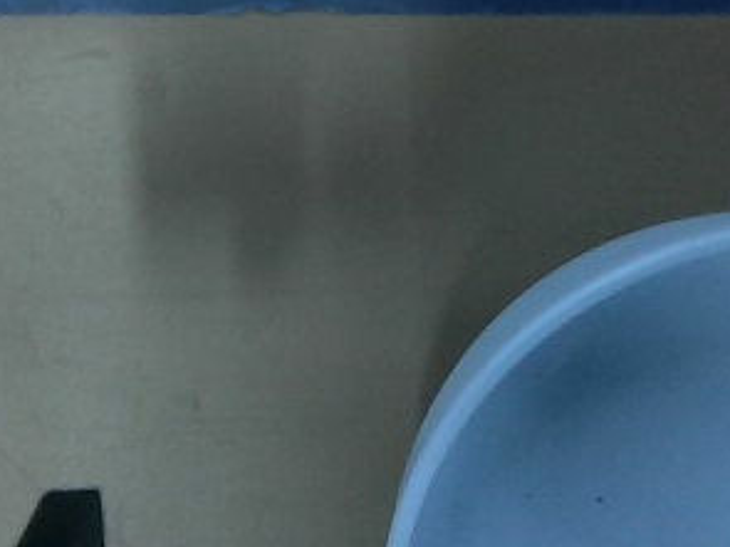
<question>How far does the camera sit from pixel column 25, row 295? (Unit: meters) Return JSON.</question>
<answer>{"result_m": 0.231}</answer>
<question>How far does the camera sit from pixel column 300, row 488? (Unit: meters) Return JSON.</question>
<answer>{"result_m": 0.248}</answer>
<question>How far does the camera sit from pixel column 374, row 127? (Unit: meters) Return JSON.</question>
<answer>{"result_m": 0.224}</answer>
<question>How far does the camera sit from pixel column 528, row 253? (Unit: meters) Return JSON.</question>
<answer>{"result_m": 0.234}</answer>
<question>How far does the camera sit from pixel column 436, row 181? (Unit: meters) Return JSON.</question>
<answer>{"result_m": 0.228}</answer>
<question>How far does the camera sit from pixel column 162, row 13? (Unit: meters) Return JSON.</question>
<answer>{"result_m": 0.215}</answer>
